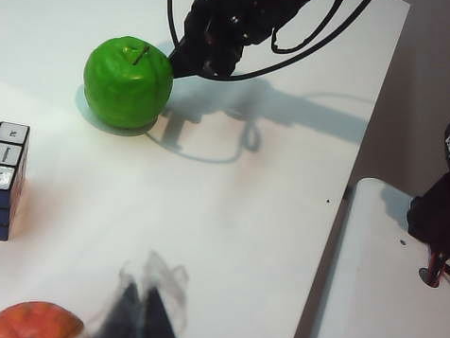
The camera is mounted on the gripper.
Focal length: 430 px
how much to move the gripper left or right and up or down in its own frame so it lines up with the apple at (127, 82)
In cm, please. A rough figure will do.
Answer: left: 4, then down: 6
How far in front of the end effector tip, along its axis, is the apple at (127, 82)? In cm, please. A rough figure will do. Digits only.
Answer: 27
